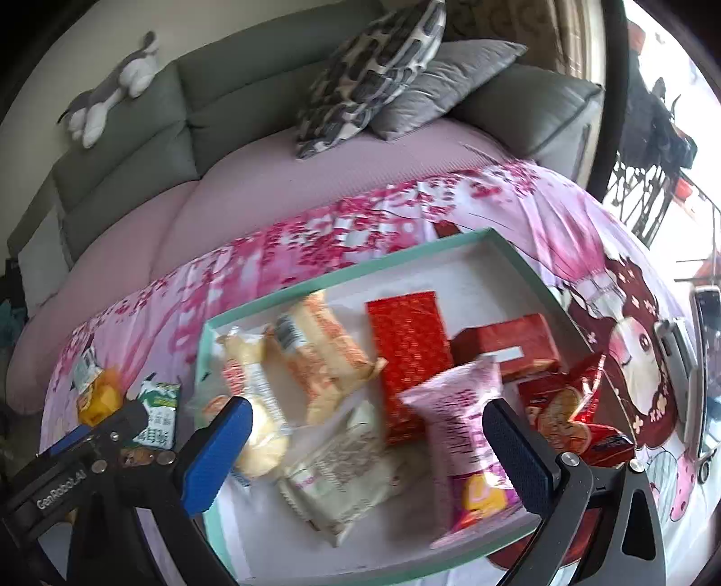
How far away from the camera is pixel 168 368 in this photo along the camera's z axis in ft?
0.79

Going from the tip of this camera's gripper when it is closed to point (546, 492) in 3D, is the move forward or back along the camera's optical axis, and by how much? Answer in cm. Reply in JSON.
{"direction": "back", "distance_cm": 7.6}

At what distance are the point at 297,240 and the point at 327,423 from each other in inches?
8.80

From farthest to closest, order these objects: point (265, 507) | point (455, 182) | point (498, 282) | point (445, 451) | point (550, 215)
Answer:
point (455, 182), point (550, 215), point (498, 282), point (265, 507), point (445, 451)

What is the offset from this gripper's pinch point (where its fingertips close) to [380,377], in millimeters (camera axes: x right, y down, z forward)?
(9, 5, 63)

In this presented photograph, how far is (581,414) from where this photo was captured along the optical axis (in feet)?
0.36

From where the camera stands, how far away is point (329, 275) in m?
0.23

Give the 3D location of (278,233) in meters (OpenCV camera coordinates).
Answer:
(-0.111, -0.108, 0.332)

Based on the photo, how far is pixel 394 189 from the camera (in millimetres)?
344

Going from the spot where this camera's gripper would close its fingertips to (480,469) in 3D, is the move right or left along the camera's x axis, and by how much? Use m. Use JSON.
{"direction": "right", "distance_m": 0.056}

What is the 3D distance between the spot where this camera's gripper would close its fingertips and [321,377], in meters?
0.05

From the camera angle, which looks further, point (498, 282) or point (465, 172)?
point (465, 172)

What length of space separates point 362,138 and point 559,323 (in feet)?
1.47

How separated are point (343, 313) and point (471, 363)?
4.69 inches

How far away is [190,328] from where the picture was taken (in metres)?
0.27

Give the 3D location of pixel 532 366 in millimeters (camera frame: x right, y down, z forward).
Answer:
(109, 32, 157)

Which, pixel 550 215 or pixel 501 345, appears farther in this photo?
pixel 550 215

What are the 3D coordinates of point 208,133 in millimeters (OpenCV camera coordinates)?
(-499, -585, 632)

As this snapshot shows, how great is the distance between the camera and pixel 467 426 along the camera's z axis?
12.1 cm

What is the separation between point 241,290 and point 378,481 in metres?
0.24

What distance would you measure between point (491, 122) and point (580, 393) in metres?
0.53

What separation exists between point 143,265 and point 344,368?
1.779 feet

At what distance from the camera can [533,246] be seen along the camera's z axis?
0.25 m

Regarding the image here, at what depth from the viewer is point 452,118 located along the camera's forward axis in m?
0.46

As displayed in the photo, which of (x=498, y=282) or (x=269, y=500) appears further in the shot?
(x=498, y=282)

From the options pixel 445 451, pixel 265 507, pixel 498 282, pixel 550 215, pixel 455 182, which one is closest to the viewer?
pixel 445 451

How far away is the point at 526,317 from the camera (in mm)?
175
